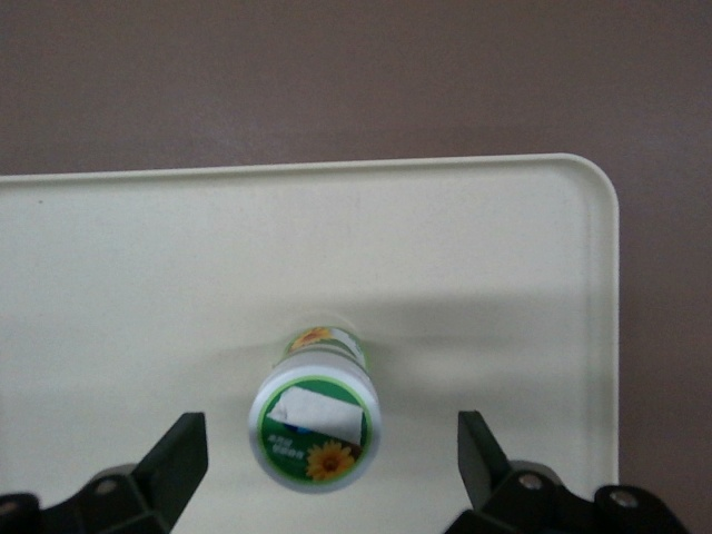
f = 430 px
what move, relative to the hand itself, reaches the tray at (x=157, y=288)
I need it in m. Reply in plain English.
Answer:
0.111m left, 0.028m up and 0.100m forward to reach the tray.
